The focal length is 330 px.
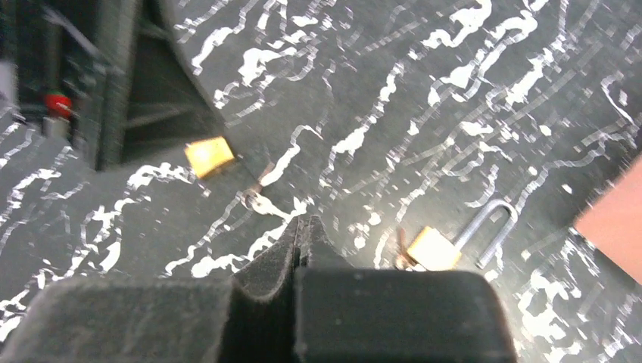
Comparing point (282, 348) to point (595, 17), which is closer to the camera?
point (282, 348)

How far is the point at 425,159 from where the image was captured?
268mm

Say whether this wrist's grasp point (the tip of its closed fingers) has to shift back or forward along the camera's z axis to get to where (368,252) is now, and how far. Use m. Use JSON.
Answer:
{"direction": "forward", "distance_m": 0.107}

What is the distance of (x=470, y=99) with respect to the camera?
0.903ft

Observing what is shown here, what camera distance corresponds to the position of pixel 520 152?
0.259 metres

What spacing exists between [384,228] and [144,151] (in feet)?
0.576

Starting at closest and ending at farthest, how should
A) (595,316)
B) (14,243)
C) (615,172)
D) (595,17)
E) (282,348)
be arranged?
(282,348) → (595,316) → (615,172) → (595,17) → (14,243)

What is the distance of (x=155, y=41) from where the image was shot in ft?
0.451

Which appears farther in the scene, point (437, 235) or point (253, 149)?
point (253, 149)

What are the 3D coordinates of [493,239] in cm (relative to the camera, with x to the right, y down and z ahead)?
(12.9, 4.1, 24.5)

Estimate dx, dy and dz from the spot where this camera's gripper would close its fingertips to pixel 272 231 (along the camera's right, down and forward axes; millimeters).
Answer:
(-32, 21, 123)

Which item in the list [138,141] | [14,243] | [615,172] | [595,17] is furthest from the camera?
[14,243]

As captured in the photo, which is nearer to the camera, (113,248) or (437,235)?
(437,235)

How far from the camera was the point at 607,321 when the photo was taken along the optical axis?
0.728ft

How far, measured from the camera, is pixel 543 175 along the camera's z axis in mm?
251

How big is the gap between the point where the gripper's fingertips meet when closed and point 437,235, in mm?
133

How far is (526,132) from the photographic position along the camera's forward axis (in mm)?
262

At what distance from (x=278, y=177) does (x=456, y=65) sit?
183 millimetres

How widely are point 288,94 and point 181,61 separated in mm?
159

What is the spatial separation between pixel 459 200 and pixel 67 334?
0.261 metres

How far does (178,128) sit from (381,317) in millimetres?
171

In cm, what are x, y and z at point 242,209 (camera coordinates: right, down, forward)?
(-6.7, 2.1, 28.0)

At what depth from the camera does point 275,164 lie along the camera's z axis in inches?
11.27

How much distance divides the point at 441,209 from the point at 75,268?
320 millimetres

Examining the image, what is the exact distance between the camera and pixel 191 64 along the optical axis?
32.6 centimetres

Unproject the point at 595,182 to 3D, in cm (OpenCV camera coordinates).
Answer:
(20.7, -0.2, 24.5)

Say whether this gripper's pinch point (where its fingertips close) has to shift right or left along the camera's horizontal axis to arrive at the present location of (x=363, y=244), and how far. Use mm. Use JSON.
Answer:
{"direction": "right", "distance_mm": 41}
